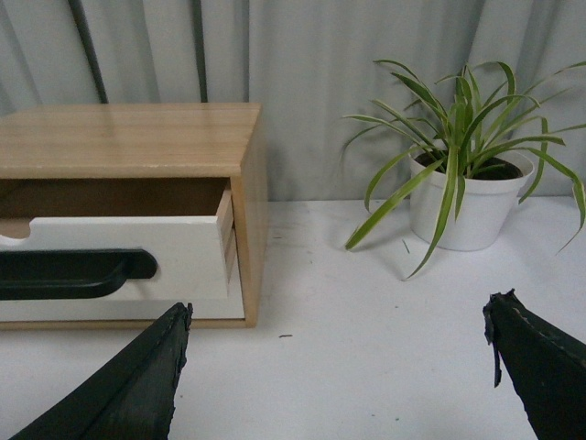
If I'm looking through this camera, how far away is the surface at (41, 39)?
~0.528 metres

How far into the scene is the surface at (289, 26), counting from the camera?
~0.538 metres

Am I right that the surface at (369, 356) is closer to the camera than the surface at (401, 156), or not?
yes

Work out how far the surface at (515, 269) is from the camera's viewpoint.
~0.533 metres

How much distance separates the camera from the surface at (113, 275)?
~0.272 metres

Is the surface at (570, 286) nearer than 0.2 metres to the camera or not?
no

What's the straight distance from the surface at (369, 356) over to the surface at (289, 26)?
~0.469 metres

